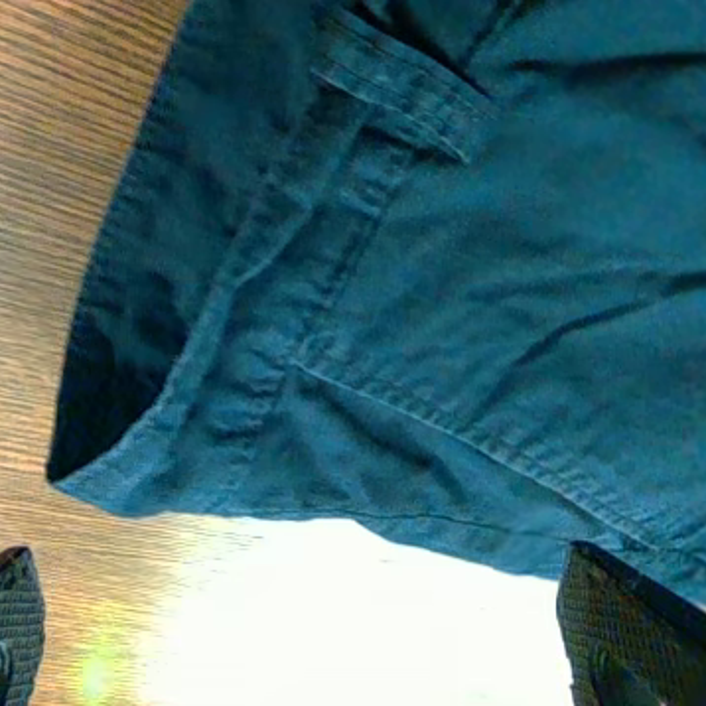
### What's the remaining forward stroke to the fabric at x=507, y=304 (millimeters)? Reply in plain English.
The remaining forward travel before the fingers are even with the fabric at x=507, y=304 is 72 millimeters.

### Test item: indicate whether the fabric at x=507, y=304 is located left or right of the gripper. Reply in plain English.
The fabric at x=507, y=304 is positioned to the gripper's right.

